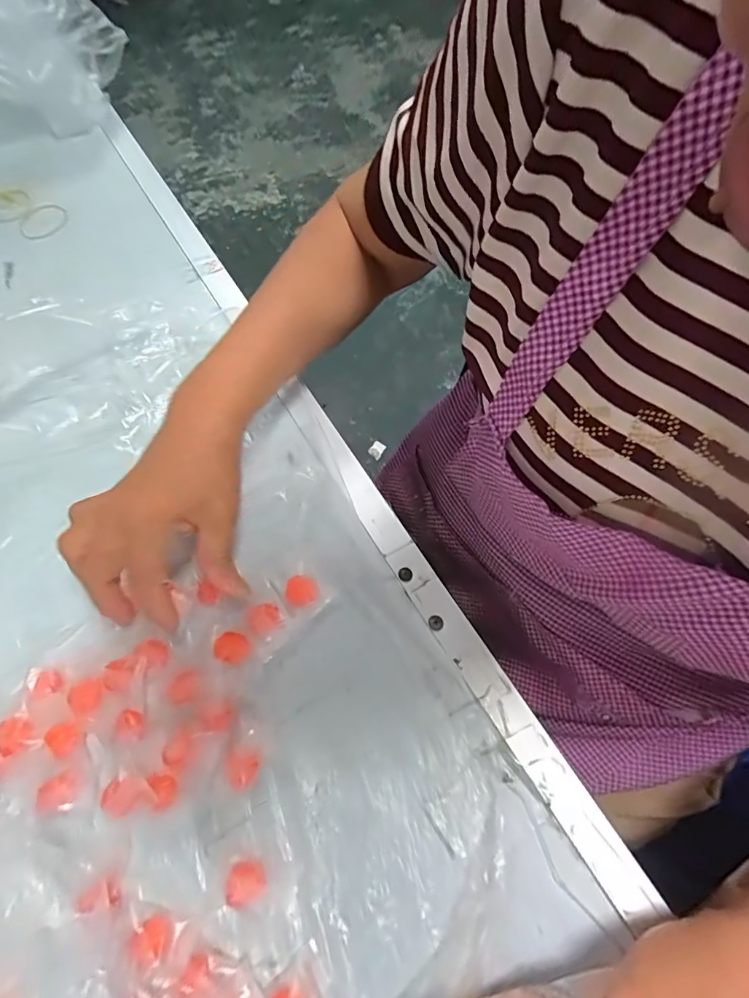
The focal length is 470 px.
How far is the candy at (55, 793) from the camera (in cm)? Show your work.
Endpoints: (36, 806), (79, 781)
True size ≈ 3.0 cm
Size in pixels = sqrt((79 - 36)^2 + (806 - 781)^2) = 50 px
Depth = focal length * true size / size in pixels = 470 * 3.0 / 50 = 28.2 cm
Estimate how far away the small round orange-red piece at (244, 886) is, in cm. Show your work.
Endpoints: (246, 858), (246, 906)
True size ≈ 2.7 cm
Size in pixels = 906 - 858 = 48 px
Depth = focal length * true size / size in pixels = 470 * 2.7 / 48 = 26.4 cm
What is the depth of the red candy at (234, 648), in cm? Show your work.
Endpoints: (213, 648), (252, 648)
True size ≈ 2.6 cm
Size in pixels = 252 - 213 = 39 px
Depth = focal length * true size / size in pixels = 470 * 2.6 / 39 = 31.3 cm
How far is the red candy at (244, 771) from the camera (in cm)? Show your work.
Endpoints: (242, 748), (242, 790)
True size ≈ 2.5 cm
Size in pixels = 790 - 748 = 42 px
Depth = focal length * true size / size in pixels = 470 * 2.5 / 42 = 28.0 cm
